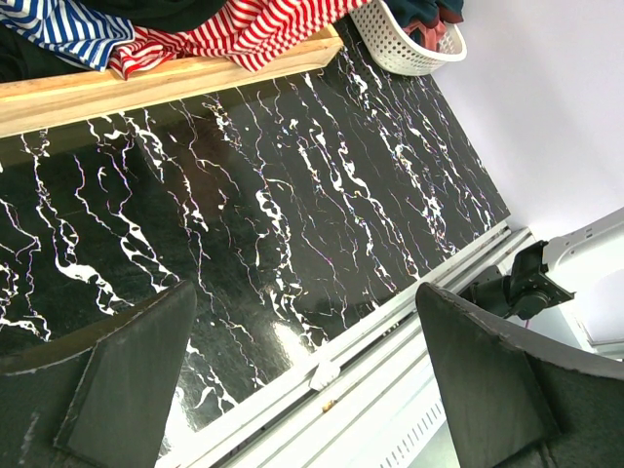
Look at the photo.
<question>Ignoring left-right and up-down, how far ahead of the fingers along the gripper's axis is the black cloth near (24, 60)?
A) 15 inches
B) 7 inches
C) 10 inches</question>
<answer>C)</answer>
<question>How far should the hand move laterally to line up with the black cloth near (24, 60)?
A) 10 inches to the left
B) 10 inches to the right</question>
<answer>A)</answer>
